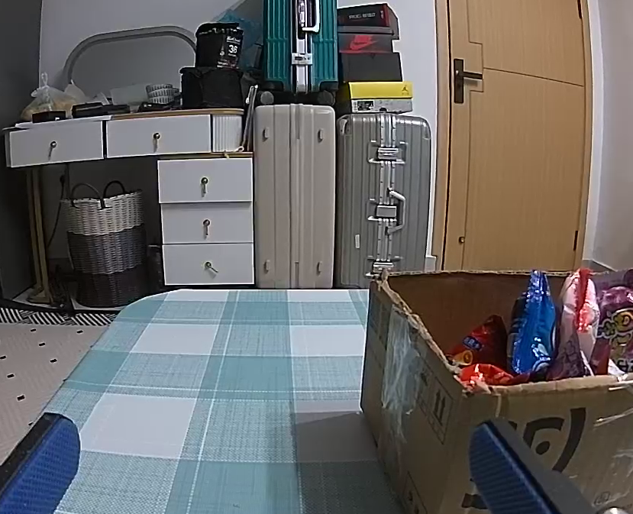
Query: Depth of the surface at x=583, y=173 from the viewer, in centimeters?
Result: 233
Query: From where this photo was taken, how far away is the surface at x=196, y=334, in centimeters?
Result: 46
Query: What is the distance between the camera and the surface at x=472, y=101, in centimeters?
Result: 217
